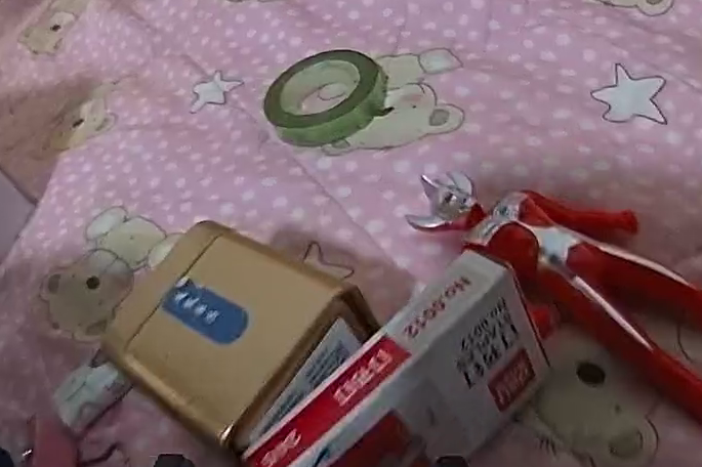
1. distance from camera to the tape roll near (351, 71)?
The tape roll near (351, 71) sits about 239 mm away.
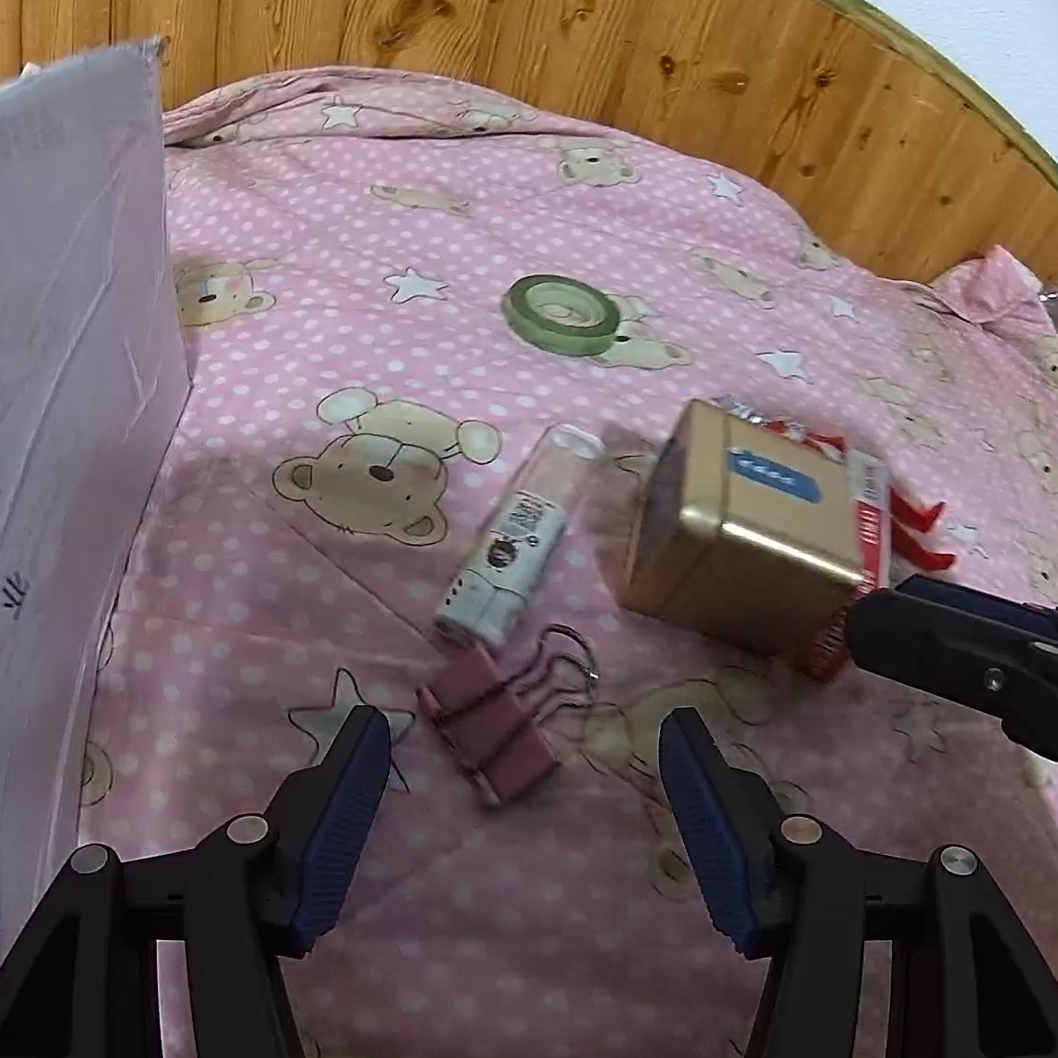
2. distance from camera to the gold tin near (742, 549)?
The gold tin near (742, 549) sits about 125 mm away.
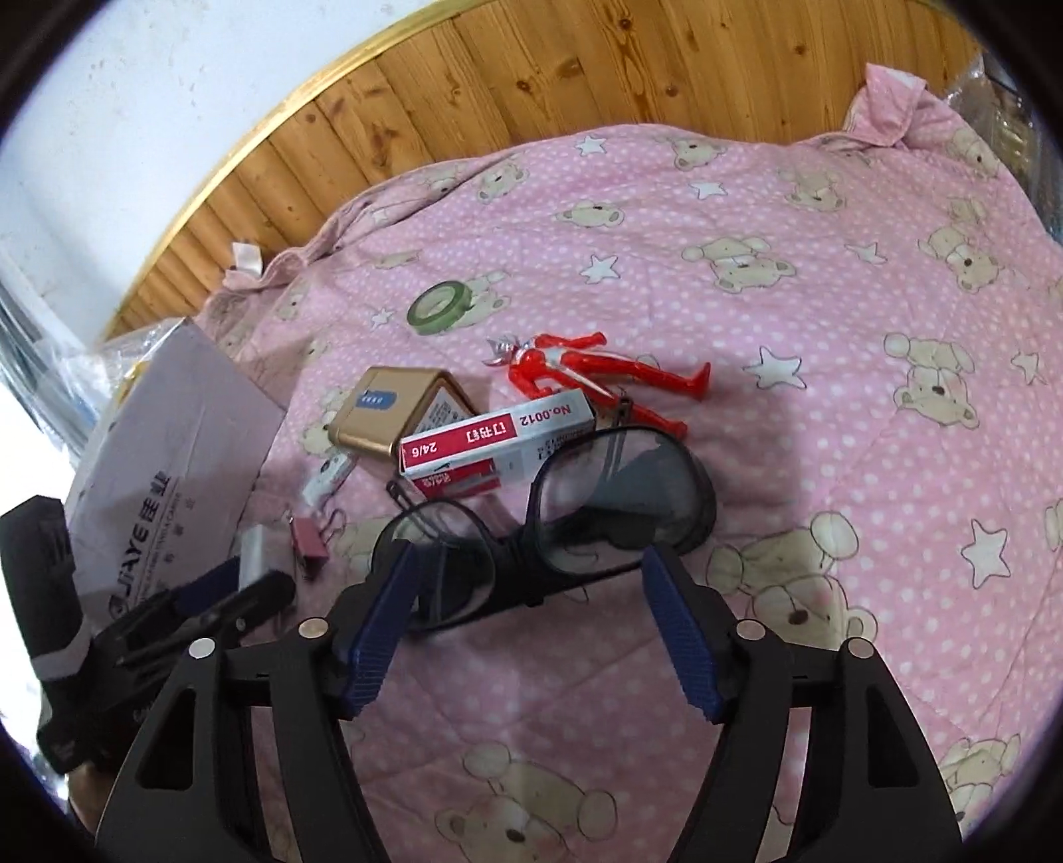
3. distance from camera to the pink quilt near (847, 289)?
The pink quilt near (847, 289) sits about 161 mm away.
